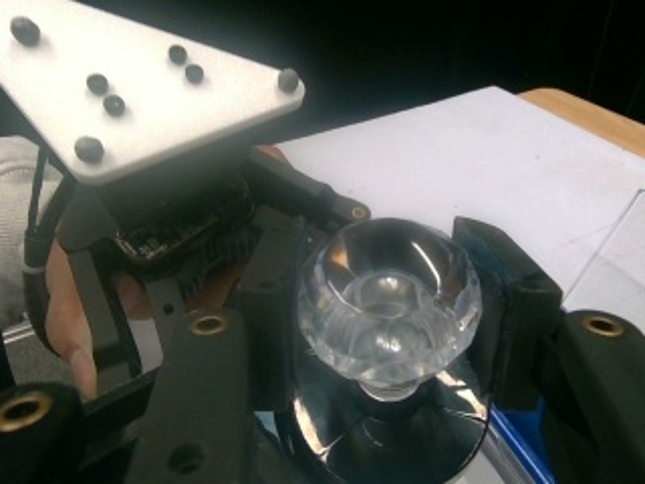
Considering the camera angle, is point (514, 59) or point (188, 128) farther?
point (514, 59)

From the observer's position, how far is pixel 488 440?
22.0 cm

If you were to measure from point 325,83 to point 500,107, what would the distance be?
0.668 m

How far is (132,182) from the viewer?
0.132 m

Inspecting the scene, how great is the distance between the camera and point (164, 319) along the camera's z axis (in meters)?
0.137

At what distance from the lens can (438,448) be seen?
3.47 inches

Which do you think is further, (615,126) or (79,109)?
(615,126)

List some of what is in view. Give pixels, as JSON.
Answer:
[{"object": "clear knob", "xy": [385, 297]}]

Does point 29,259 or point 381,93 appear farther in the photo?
point 381,93

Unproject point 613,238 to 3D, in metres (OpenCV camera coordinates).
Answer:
(0.162, -0.002, 0.234)

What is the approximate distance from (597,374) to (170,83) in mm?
108

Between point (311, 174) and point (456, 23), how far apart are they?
3.688ft

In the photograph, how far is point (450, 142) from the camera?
1.507 ft

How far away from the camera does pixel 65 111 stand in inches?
3.98

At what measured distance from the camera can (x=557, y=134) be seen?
0.454 metres

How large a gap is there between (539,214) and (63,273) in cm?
33.7

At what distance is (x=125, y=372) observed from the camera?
12.6 cm

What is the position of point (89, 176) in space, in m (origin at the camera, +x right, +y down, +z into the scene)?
(-0.051, -0.015, 0.099)
